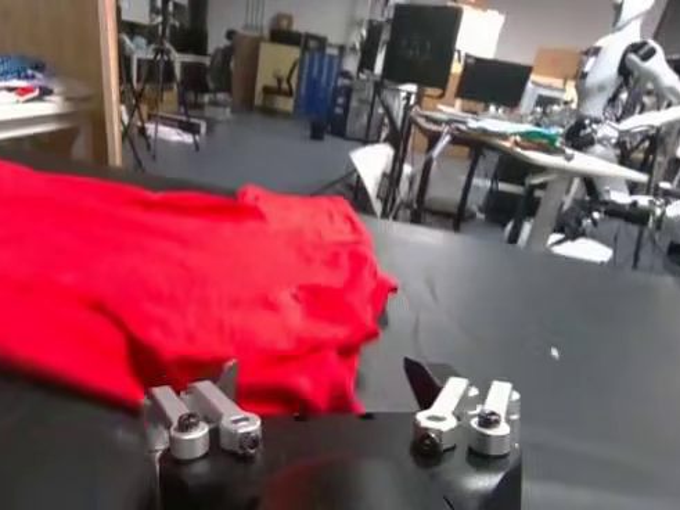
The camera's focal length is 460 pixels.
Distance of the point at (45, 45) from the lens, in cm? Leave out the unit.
130.6
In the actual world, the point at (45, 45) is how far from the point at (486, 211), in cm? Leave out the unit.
324.3
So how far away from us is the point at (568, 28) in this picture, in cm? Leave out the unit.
670.3
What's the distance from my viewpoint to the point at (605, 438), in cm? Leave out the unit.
28.2
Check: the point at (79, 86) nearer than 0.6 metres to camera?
No
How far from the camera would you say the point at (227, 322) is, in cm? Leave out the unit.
29.1
